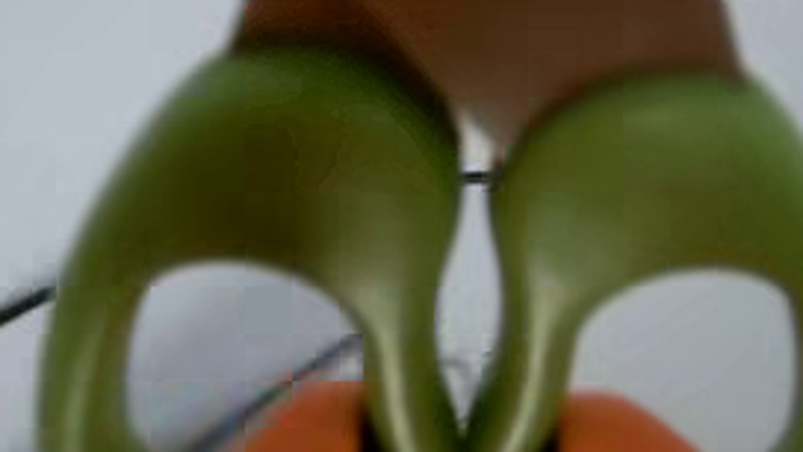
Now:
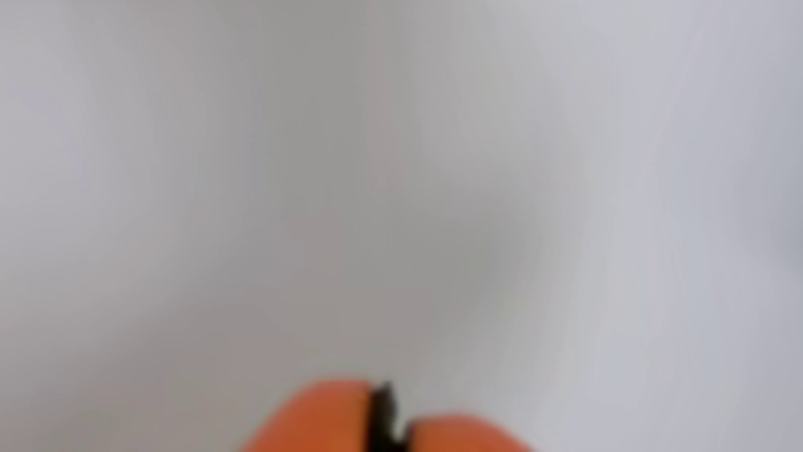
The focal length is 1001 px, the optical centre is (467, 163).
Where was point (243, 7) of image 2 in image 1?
out of view
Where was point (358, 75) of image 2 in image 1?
out of view
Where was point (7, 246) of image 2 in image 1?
out of view
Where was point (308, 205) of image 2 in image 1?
out of view
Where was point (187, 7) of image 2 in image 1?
out of view
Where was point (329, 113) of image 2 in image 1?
out of view
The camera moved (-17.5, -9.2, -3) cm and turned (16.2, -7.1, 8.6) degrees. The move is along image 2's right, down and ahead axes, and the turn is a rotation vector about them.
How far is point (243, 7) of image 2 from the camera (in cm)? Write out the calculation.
In image 1: out of view, so can't triangulate
Depth by eye ~ 9.3 cm
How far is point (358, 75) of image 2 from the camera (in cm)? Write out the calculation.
In image 1: out of view, so can't triangulate
Depth by eye ~ 10.7 cm
